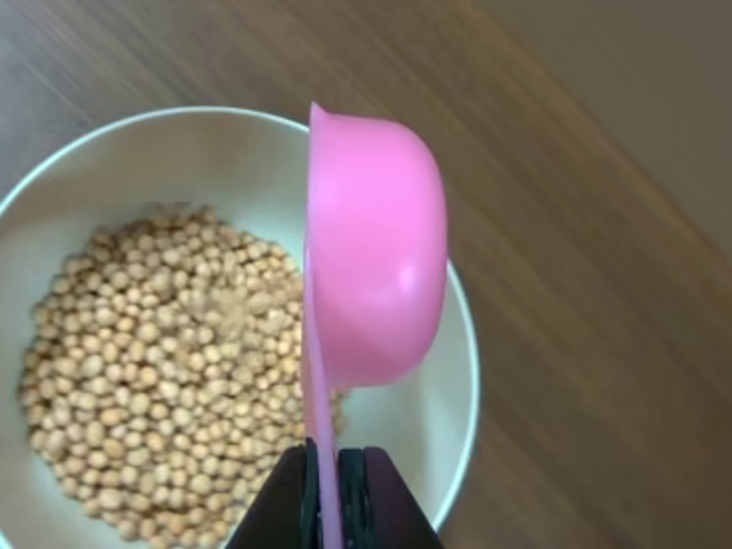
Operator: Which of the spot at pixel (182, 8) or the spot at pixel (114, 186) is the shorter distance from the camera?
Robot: the spot at pixel (114, 186)
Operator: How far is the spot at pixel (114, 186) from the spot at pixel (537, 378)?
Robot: 10.0 inches
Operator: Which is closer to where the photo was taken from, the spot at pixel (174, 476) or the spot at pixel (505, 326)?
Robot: the spot at pixel (174, 476)
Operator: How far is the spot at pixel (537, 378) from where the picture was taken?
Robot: 14.7 inches
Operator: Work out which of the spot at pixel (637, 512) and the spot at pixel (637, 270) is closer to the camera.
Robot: the spot at pixel (637, 512)
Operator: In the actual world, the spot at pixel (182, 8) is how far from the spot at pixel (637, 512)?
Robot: 14.9 inches
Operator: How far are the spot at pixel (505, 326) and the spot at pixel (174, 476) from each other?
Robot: 8.3 inches
